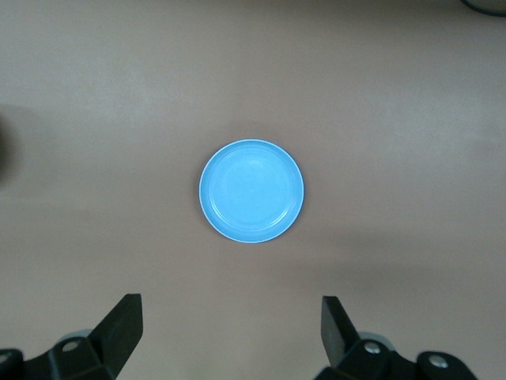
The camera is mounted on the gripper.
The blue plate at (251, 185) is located 44.0 centimetres from the end effector's fingertips.
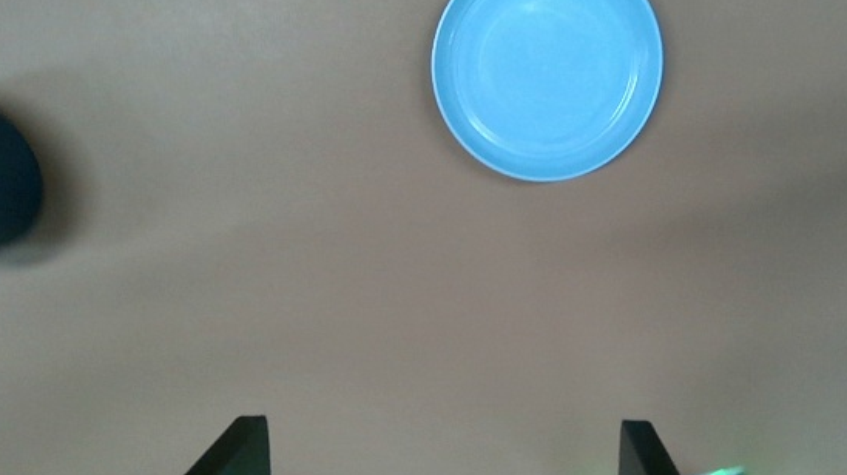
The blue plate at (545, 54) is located 42.1 centimetres from the end effector's fingertips.
